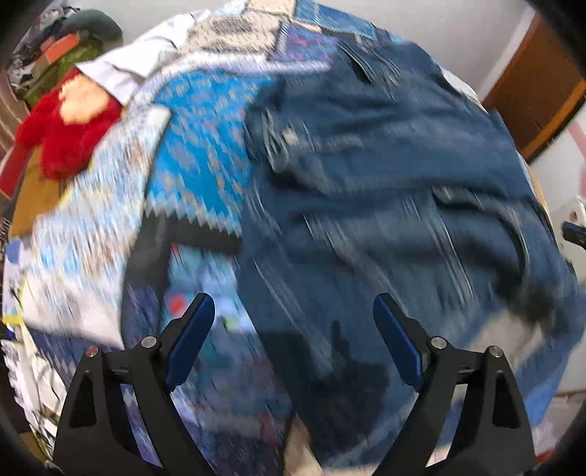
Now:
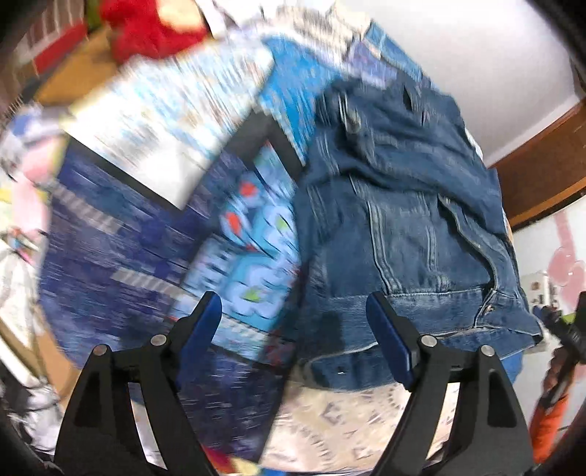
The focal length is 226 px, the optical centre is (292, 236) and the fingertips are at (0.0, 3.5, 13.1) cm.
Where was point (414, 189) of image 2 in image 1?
[396, 194]
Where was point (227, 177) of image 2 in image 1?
[144, 309]
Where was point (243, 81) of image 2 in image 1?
[131, 175]
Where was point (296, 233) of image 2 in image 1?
[251, 323]
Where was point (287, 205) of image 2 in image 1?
[231, 296]
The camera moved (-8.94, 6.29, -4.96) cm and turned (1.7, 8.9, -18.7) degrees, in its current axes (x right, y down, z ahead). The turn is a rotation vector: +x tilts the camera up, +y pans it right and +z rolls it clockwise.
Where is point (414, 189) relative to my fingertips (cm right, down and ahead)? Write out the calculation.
Match in image 1: (396, 194)
Lens distortion: too large to triangulate
Depth by eye ≈ 27.1 cm
Right of the camera ≈ 16.5 cm
Down from the camera ≈ -6.3 cm
Offset = (right, down, depth) − fingertips = (16.5, -6.3, 27.1) − (0.0, 3.5, 13.1) = (16.5, -9.8, 14.0) cm
If I closed now, would that point be between the fingertips? no
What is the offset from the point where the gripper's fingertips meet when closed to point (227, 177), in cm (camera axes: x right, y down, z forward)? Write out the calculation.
Match in image 1: (144, 309)
Lens distortion: too large to triangulate
Depth by eye ≈ 17.1 cm
Right of the camera ≈ -5.3 cm
Down from the camera ≈ -4.7 cm
Offset = (right, down, depth) − fingertips = (-5.3, -4.7, 17.1) − (0.0, 3.5, 13.1) = (-5.3, -8.2, 4.0) cm
If I closed now, would that point be between the fingertips? no
